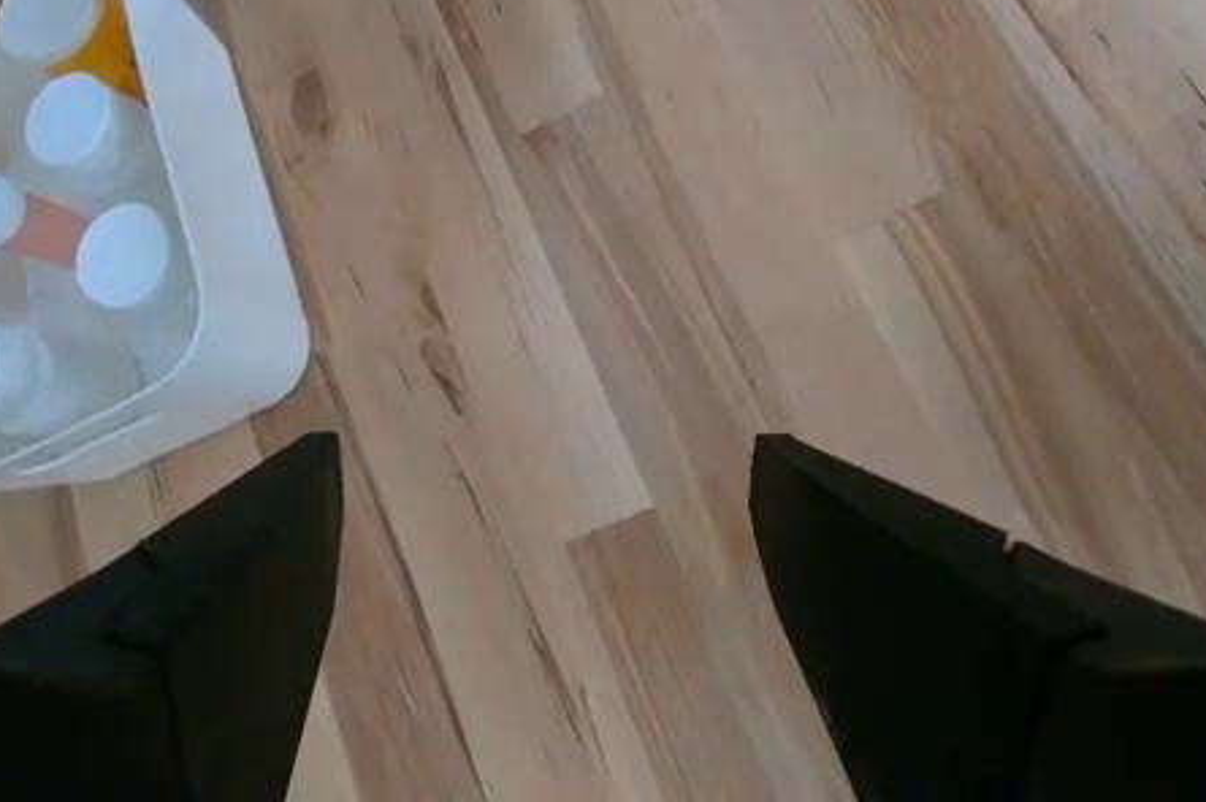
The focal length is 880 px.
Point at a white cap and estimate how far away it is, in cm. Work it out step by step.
Position in the image: (126, 245)
Edge pixels: (123, 204), (123, 310)
Size in the image = 310 - 204 = 106 px
Actual size ≈ 3.6 cm
Distance from the camera = focal length * actual size / size in the image = 880 * 3.6 / 106 = 29.9 cm
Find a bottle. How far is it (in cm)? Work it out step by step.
Position in the image: (12, 383)
Edge pixels: (17, 435), (39, 337)
Size in the image = sqrt((39 - 17)^2 + (435 - 337)^2) = 100 px
Actual size ≈ 3.5 cm
Distance from the camera = focal length * actual size / size in the image = 880 * 3.5 / 100 = 30.8 cm
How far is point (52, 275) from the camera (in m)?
0.34
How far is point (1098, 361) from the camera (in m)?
0.26
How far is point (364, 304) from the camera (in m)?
0.34
